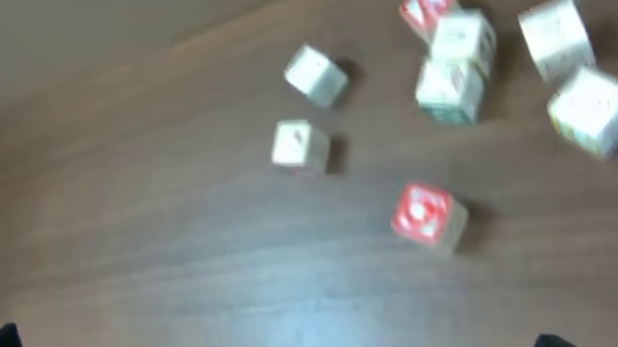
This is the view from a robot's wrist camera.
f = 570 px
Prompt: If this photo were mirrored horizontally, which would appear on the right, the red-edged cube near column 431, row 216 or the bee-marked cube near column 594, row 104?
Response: the red-edged cube

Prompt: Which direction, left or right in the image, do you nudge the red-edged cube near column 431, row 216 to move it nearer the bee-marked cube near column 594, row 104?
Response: right

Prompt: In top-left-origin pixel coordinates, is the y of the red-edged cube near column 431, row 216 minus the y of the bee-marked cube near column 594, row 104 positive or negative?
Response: positive

